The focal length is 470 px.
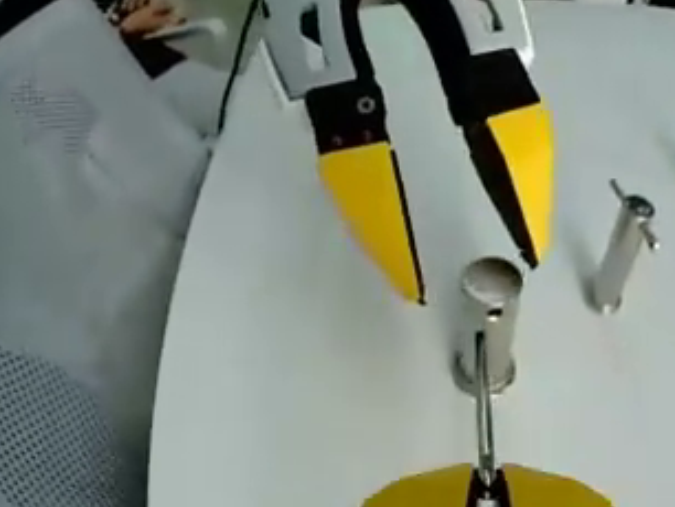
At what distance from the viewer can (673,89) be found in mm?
314

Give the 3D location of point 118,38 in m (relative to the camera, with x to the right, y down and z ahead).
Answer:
(-0.167, -0.147, 0.282)

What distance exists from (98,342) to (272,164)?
16.2 centimetres

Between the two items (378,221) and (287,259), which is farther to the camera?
(287,259)

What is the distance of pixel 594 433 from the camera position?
0.155 m

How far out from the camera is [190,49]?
1.067 meters

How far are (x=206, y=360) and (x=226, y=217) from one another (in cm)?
10.0

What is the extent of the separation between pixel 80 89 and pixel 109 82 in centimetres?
2.5

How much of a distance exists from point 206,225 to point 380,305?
0.128 m

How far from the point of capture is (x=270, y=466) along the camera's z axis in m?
0.176

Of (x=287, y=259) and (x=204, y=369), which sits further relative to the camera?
(x=287, y=259)

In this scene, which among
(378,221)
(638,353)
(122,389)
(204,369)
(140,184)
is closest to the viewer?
(378,221)

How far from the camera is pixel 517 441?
161 mm

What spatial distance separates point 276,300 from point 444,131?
16.5 cm

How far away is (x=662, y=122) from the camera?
28.2 centimetres

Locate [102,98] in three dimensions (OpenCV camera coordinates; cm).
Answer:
(-16.0, -9.7, 26.6)

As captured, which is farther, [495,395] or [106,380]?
[106,380]

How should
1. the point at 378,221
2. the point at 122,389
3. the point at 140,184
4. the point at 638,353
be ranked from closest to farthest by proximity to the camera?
the point at 378,221 → the point at 638,353 → the point at 122,389 → the point at 140,184

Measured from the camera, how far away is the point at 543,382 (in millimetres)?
175

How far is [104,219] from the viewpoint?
0.260 meters

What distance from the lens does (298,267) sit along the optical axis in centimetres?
24.6

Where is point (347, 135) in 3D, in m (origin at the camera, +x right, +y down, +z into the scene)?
(0.002, -0.034, 0.132)

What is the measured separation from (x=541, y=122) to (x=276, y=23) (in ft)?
0.300
